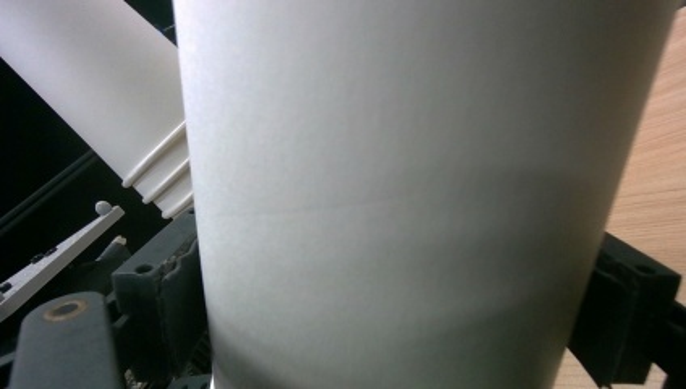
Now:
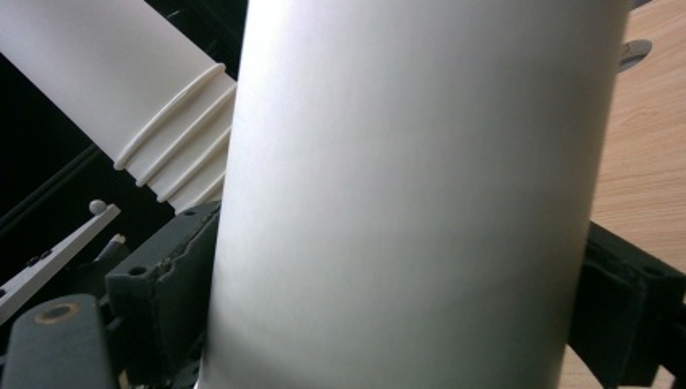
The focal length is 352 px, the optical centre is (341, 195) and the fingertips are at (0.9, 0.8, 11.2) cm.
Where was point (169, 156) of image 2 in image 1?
[175, 178]
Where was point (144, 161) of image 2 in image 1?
[152, 181]
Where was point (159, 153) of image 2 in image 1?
[166, 174]
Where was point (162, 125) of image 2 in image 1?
[166, 152]
